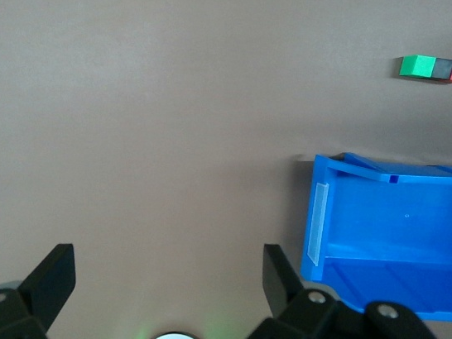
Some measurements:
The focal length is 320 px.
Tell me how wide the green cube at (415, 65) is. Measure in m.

0.034

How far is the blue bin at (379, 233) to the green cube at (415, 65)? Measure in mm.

330

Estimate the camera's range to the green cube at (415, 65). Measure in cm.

54.0

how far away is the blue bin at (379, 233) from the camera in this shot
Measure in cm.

64.2

